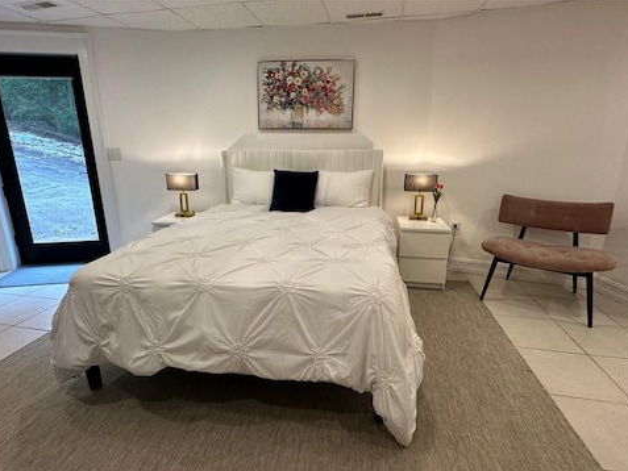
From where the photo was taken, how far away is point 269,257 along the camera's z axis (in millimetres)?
1809

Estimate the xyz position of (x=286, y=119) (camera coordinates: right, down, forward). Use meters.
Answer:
(-0.29, -1.19, 3.53)

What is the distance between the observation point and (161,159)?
3733 mm

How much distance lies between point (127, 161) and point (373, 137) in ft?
8.66

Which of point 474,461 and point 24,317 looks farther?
point 24,317

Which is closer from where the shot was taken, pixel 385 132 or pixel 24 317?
pixel 24 317

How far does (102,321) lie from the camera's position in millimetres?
1665

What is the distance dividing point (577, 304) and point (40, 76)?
5337 millimetres

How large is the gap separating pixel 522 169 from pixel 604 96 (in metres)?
0.79

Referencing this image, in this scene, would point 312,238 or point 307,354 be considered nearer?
point 307,354

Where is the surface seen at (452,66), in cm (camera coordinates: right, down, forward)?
(127, -156, 319)

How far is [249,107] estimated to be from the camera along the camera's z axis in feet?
11.7

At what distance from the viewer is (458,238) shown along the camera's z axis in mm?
3525

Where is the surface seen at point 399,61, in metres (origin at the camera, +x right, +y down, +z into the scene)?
(0.80, -1.64, 3.25)

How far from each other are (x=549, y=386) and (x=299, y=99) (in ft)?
9.96

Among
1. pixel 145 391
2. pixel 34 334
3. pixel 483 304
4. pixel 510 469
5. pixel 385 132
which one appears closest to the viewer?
pixel 510 469

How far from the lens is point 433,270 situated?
3.09 metres

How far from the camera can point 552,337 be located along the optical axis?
236 centimetres

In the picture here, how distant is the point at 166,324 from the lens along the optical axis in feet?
5.26

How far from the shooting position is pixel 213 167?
374cm

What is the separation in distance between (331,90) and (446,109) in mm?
1123

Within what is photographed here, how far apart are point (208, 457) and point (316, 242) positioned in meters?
1.17

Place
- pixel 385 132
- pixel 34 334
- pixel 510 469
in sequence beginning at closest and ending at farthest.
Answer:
pixel 510 469, pixel 34 334, pixel 385 132
